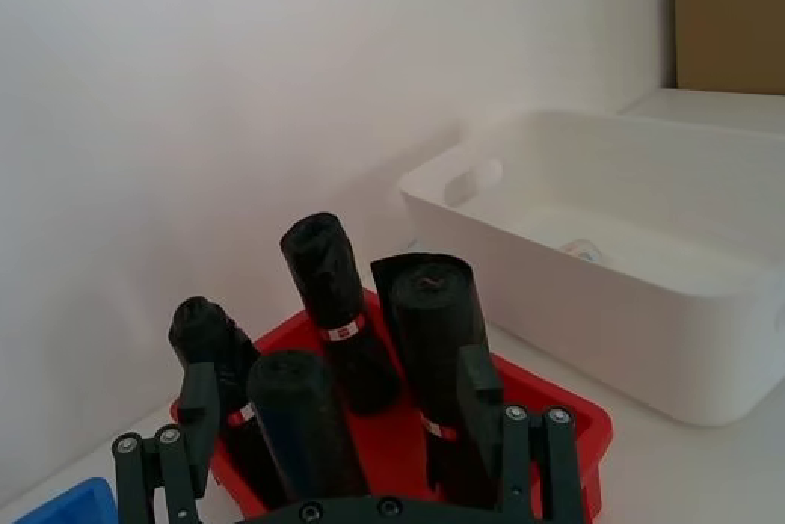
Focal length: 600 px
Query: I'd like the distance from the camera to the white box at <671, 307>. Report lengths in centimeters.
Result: 33.1 cm
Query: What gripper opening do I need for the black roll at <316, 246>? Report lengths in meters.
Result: 0.037 m
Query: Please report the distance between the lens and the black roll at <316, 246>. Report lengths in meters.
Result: 0.390 m
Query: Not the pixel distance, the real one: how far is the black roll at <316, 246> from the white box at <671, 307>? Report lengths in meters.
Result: 0.209 m
